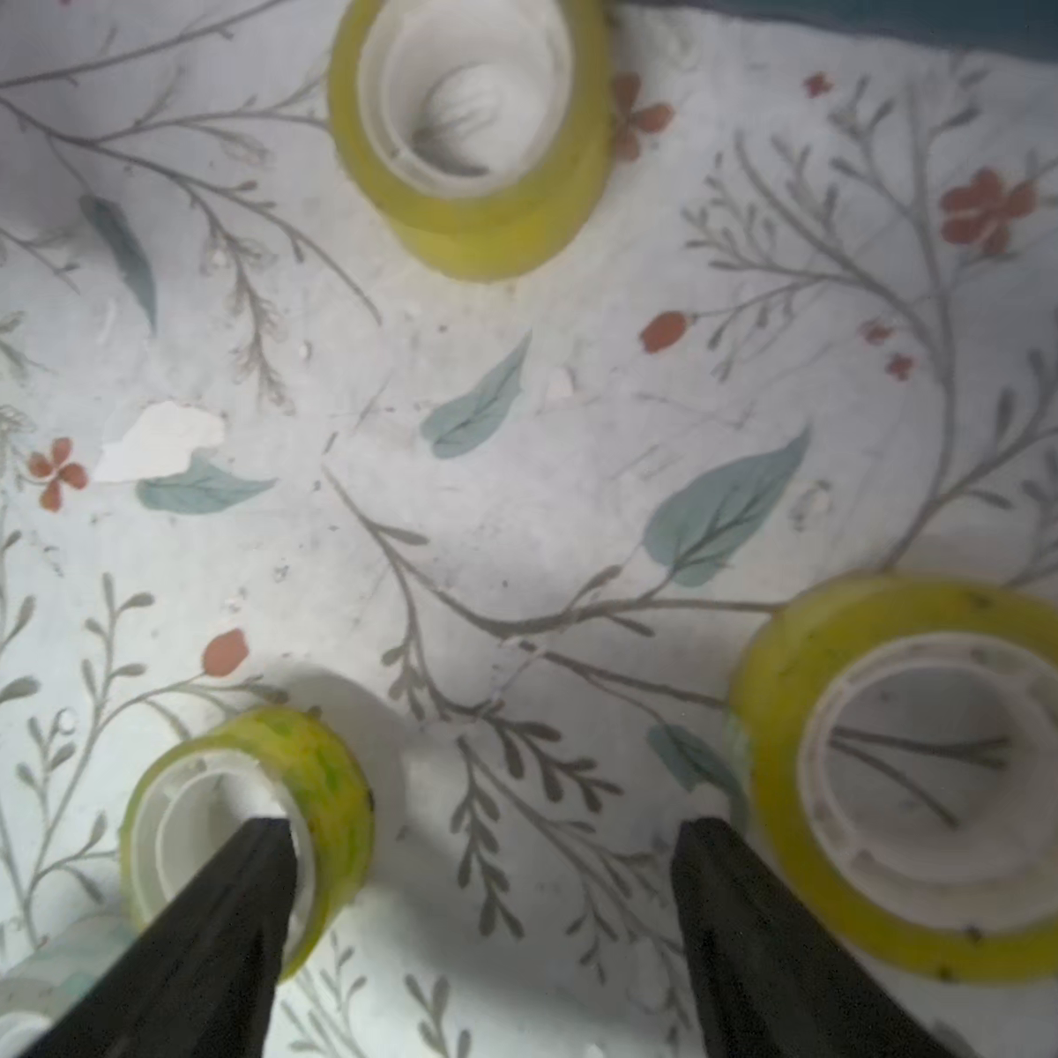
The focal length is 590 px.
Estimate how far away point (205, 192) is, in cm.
12.4
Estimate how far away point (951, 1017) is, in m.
0.091
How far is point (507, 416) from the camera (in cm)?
10.9
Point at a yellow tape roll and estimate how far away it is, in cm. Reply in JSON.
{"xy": [851, 619], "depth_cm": 8.2}
